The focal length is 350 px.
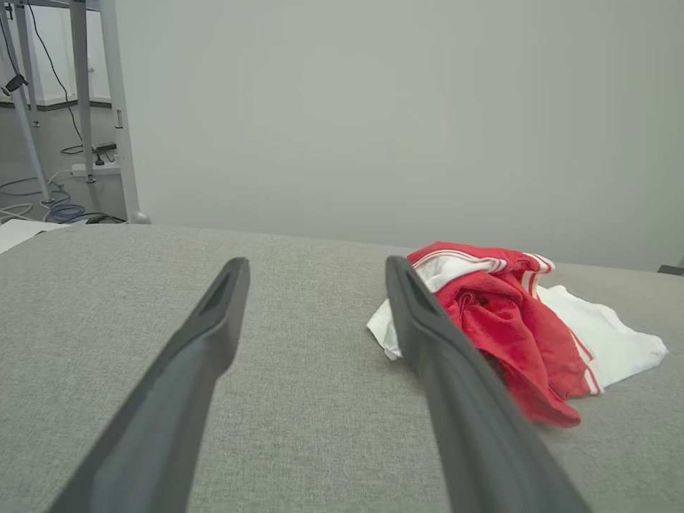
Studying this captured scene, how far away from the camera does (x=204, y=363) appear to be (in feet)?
0.236

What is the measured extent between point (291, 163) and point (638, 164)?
0.651 m

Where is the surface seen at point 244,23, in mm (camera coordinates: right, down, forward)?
(-158, -382, 537)

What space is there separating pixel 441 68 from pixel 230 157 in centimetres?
40.7

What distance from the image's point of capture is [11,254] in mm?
361

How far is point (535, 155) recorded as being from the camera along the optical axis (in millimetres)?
671

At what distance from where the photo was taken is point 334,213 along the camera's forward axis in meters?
0.722

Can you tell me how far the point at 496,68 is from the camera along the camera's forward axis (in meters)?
0.591

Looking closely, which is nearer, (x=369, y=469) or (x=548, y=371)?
(x=369, y=469)

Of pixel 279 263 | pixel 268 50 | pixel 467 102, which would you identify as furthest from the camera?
pixel 467 102

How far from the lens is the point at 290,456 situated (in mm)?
219

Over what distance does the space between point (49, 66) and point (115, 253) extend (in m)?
3.028

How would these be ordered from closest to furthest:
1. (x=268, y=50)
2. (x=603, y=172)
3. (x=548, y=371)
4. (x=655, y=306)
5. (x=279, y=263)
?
(x=548, y=371) < (x=279, y=263) < (x=655, y=306) < (x=268, y=50) < (x=603, y=172)

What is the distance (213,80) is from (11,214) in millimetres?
1025

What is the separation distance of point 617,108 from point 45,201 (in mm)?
1684

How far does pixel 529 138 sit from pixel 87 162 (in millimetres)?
1600

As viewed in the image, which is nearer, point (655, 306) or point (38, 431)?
point (38, 431)

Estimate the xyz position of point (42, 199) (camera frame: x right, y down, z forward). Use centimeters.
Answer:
(-113.7, -21.5, 117.6)

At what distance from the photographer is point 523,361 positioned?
27.3cm

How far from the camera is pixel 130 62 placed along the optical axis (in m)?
0.557

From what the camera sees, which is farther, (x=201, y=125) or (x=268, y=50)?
(x=201, y=125)

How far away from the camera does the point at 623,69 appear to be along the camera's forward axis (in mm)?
599

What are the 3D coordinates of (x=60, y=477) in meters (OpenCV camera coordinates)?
(-0.161, 0.128, 0.181)
